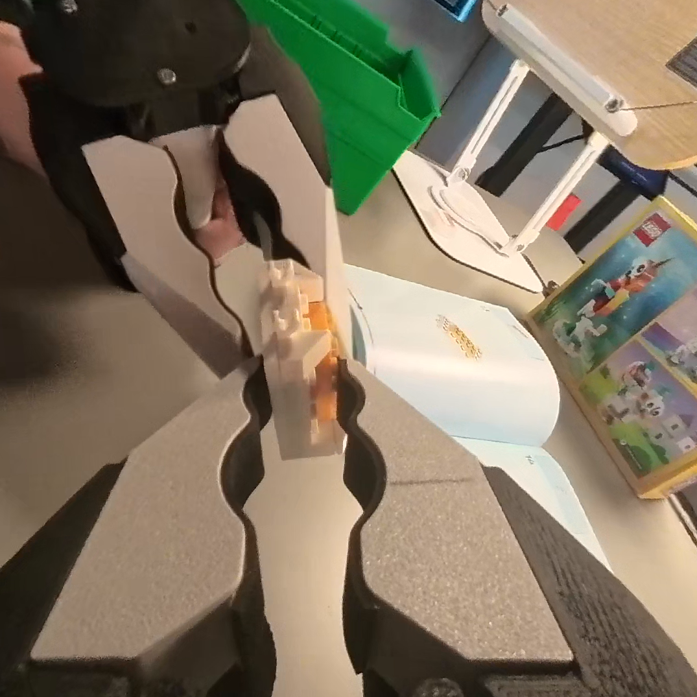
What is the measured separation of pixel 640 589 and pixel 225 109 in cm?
34.9

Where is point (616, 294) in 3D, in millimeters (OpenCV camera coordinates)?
(217, -41, 459)

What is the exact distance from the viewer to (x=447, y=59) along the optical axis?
9.367 feet

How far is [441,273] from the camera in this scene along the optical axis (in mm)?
494

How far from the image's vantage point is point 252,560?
0.073 m

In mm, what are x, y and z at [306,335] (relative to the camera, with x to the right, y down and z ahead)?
(-10, -2, 119)

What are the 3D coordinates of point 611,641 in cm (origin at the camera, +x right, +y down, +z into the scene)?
(3.3, 3.7, 6.5)

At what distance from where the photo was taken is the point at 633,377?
429 millimetres

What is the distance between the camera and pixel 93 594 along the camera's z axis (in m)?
0.066

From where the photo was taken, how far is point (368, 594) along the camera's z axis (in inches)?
2.70

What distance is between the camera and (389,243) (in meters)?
0.478

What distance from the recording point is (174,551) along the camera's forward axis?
0.073m

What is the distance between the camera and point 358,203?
1.500 ft
